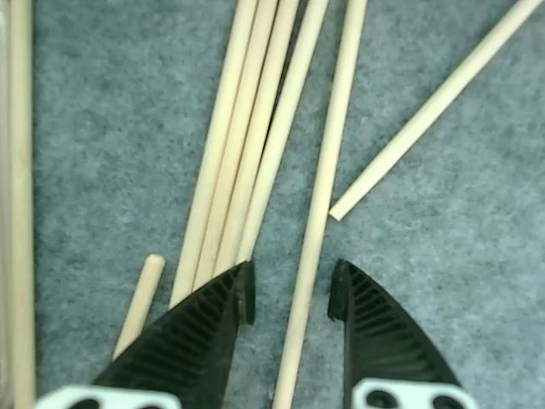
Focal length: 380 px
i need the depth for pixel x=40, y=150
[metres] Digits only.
0.115
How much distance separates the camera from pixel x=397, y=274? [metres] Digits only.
0.122
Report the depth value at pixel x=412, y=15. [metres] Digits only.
0.116
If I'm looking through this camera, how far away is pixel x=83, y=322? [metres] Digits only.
0.120
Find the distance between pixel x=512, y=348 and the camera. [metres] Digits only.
0.123
